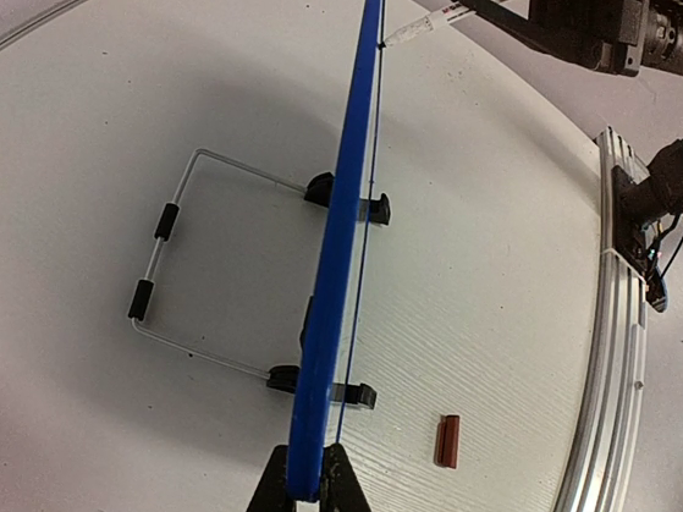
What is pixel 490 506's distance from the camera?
0.285 m

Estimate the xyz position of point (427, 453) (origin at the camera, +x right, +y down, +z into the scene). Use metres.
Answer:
(0.066, 0.149, 0.287)

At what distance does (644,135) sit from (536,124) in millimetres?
256

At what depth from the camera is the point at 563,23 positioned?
0.192m

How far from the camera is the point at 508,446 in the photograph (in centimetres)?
31.5

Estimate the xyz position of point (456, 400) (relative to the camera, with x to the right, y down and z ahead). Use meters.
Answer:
(0.094, 0.117, 0.316)

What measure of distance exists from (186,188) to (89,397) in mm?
174

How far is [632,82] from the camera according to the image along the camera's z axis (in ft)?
1.777

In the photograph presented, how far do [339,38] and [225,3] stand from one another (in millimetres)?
151

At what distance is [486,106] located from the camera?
52.5 cm

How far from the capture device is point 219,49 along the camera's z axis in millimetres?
394

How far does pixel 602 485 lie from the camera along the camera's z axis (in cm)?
32.2

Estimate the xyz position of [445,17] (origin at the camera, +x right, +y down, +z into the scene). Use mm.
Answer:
(61, -134, 205)

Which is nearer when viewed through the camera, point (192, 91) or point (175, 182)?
point (175, 182)

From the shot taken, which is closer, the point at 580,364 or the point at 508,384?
the point at 508,384

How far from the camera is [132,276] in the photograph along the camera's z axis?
0.265m

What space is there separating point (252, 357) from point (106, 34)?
0.369 metres

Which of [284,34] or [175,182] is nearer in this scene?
[175,182]

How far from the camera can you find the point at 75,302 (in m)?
0.242

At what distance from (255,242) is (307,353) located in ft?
0.823

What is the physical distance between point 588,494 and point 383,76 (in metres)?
0.508

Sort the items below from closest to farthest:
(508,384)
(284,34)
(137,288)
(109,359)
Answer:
(109,359) → (137,288) → (508,384) → (284,34)

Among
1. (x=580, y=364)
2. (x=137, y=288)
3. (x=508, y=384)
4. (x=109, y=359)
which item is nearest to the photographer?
(x=109, y=359)
